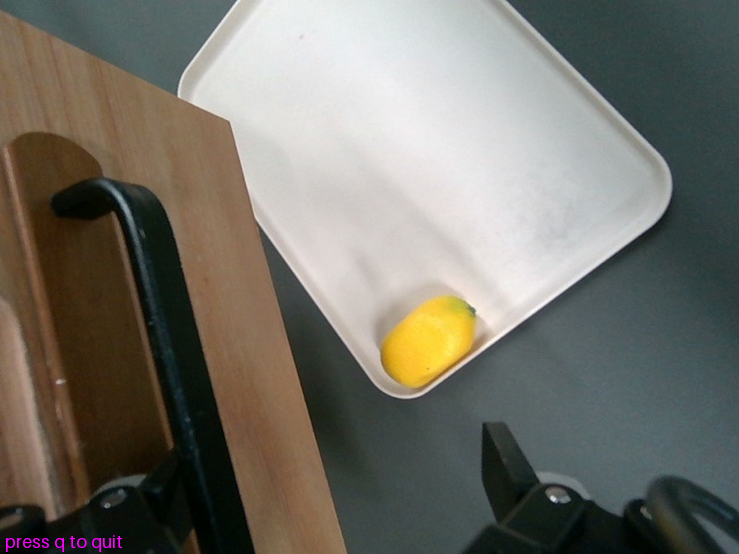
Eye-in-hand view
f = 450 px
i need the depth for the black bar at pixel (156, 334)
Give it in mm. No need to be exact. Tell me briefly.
Its depth is about 117 millimetres.
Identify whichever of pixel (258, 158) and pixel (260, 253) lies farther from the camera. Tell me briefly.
That's pixel (258, 158).
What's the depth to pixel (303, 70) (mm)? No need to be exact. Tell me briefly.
395 millimetres or so.
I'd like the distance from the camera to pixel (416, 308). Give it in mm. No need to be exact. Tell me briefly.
Its depth is about 335 millimetres.
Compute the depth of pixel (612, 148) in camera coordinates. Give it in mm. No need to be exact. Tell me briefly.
Its depth is about 308 millimetres.
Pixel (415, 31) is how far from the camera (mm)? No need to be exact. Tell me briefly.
It's about 356 millimetres away.
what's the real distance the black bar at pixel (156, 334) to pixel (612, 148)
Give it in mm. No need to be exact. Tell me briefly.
approx 312 millimetres
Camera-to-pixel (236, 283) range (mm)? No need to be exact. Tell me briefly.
203 millimetres from the camera.
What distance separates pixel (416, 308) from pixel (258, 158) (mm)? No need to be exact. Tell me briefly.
Straight line: 212 millimetres.
